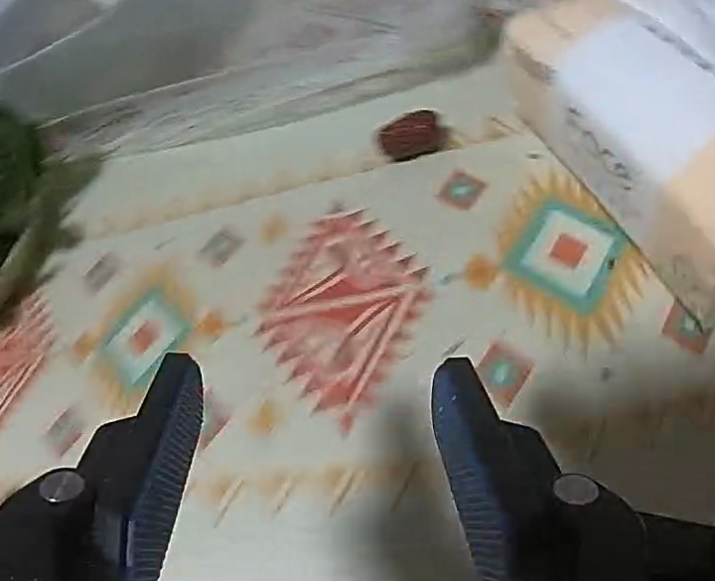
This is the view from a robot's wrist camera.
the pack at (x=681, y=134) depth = 0.171 m
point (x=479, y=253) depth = 0.243 m
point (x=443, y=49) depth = 0.287 m
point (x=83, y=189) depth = 0.348 m
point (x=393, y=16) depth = 0.285 m
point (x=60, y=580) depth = 0.063 m
